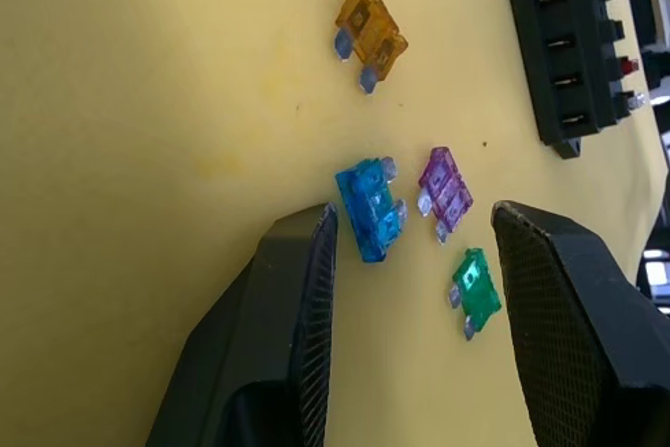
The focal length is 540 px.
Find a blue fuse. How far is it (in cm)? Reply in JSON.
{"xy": [370, 210], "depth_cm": 10.5}
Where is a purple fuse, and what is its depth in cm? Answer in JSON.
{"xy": [443, 189], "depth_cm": 13.6}
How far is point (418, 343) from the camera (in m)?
0.119
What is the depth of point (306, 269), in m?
0.071
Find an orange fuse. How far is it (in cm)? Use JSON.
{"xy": [370, 32], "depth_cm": 11.6}
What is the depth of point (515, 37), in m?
0.212
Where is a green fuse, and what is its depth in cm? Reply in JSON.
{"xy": [477, 288], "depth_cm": 14.1}
